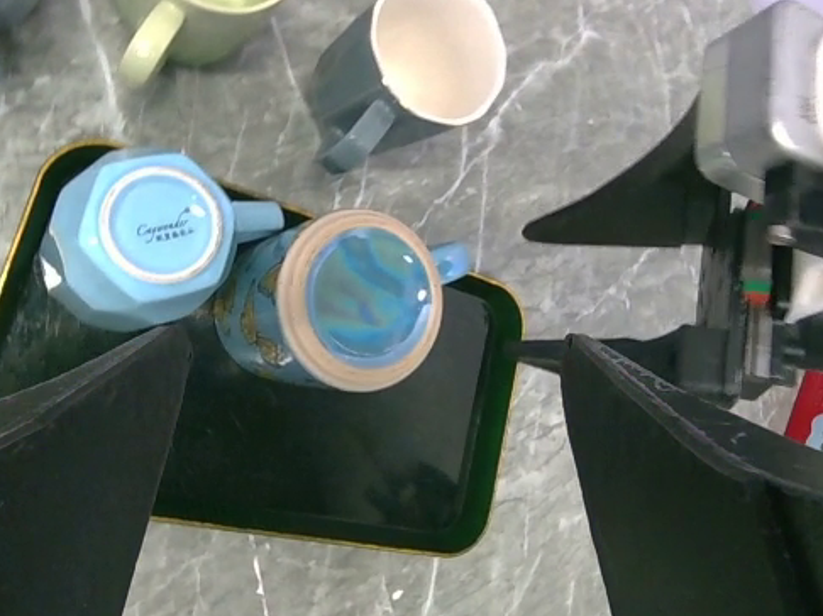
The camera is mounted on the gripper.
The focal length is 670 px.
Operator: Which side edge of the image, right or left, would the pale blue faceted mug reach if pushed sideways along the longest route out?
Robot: Right.
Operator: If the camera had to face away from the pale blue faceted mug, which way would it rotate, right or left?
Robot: Right.
